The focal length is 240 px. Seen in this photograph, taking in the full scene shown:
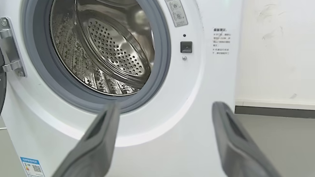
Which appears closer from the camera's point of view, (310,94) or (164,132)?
(164,132)

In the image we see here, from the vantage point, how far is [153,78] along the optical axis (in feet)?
1.643

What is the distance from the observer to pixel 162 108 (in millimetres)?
526

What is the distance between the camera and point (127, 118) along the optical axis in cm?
56.1

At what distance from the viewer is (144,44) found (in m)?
0.871

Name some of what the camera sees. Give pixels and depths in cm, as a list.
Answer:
- dark skirting (311, 114): 103.0 cm
- machine (154, 156): 57.1 cm

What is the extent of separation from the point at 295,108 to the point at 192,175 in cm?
71.9

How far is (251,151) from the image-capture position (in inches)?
3.08

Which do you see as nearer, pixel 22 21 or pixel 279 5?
pixel 22 21

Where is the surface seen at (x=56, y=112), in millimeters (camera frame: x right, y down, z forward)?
(-261, 61, 614)

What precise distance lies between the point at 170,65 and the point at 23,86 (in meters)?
0.389

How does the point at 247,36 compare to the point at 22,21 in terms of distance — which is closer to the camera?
the point at 22,21

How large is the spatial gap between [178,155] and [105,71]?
500 millimetres

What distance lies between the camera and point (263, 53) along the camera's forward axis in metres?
0.977

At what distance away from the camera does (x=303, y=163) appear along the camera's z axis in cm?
80.3

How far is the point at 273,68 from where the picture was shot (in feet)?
3.253

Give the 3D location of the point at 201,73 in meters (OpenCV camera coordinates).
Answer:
(0.084, -0.030, 0.457)

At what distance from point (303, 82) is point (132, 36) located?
0.737 m
